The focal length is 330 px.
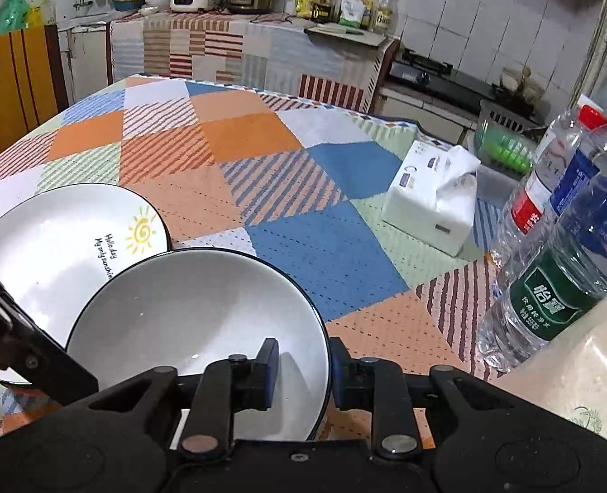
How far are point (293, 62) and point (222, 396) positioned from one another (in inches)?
52.85

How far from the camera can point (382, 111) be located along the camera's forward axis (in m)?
1.214

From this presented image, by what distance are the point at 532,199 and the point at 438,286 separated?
0.436 feet

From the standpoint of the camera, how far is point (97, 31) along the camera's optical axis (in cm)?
125.4

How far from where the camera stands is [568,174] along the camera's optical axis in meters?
0.205

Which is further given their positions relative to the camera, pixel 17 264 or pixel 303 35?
pixel 303 35

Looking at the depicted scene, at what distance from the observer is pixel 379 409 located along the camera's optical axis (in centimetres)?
7.0

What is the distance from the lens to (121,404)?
0.070m

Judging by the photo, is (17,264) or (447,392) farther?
(17,264)

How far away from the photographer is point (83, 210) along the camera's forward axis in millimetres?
267

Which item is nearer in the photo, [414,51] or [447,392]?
[447,392]

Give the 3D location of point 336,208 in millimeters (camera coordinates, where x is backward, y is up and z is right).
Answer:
(-364, 42, 36)

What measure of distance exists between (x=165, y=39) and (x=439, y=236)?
1.511 metres

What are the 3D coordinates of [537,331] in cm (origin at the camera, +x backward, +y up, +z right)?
(-19.7, -5.8, 17.1)

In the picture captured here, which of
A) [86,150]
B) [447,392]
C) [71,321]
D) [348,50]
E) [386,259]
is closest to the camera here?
[447,392]

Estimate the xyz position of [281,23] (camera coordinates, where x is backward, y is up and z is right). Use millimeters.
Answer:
(-1150, 904, -85)

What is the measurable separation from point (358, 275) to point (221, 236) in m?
0.133

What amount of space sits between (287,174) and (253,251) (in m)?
0.132

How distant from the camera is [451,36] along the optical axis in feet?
4.071

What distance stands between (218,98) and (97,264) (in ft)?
1.334

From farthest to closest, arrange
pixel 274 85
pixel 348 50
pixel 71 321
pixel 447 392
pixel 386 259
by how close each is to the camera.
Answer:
pixel 274 85 > pixel 348 50 > pixel 386 259 > pixel 71 321 > pixel 447 392

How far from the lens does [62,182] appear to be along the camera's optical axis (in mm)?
347

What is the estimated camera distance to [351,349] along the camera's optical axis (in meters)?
0.248
